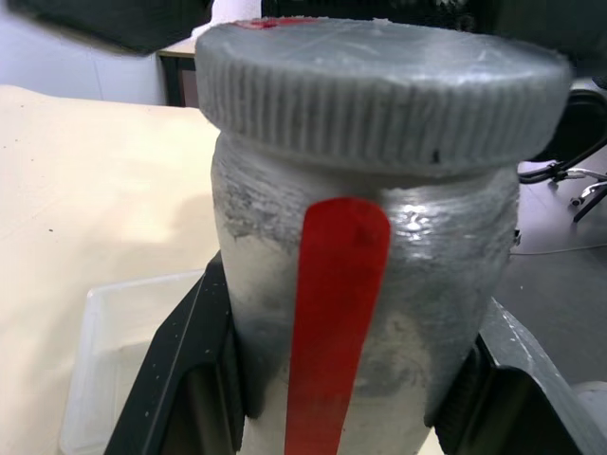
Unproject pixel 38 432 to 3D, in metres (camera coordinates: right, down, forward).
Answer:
(-0.137, 0.106, 0.191)

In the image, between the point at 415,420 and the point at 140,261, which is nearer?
the point at 415,420

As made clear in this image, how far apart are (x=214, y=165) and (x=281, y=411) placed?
4.4cm

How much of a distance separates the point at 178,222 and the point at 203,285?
0.31 m

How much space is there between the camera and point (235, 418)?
0.07 metres

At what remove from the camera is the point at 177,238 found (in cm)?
34.1

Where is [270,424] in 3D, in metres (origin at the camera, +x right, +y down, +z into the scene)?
(-0.006, 0.036, 0.068)

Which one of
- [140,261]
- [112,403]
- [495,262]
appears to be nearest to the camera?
[495,262]

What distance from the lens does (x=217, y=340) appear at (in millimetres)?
60

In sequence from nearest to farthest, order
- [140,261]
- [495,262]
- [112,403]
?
[495,262]
[112,403]
[140,261]

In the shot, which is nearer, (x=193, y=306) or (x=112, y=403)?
(x=193, y=306)

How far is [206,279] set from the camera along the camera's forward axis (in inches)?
2.80

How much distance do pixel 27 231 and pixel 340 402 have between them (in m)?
0.38

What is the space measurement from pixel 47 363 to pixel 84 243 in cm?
13.0

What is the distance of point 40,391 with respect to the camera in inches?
8.29

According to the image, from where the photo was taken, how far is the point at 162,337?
0.204ft

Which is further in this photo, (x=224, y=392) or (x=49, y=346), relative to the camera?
(x=49, y=346)

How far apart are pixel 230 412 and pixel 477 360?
1.68 inches

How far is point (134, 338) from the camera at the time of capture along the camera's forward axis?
24.0 cm

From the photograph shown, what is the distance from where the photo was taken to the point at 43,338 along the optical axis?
0.789 ft

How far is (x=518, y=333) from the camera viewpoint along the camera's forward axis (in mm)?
63

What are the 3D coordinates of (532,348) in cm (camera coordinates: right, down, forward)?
(3.8, 2.0, 6.2)
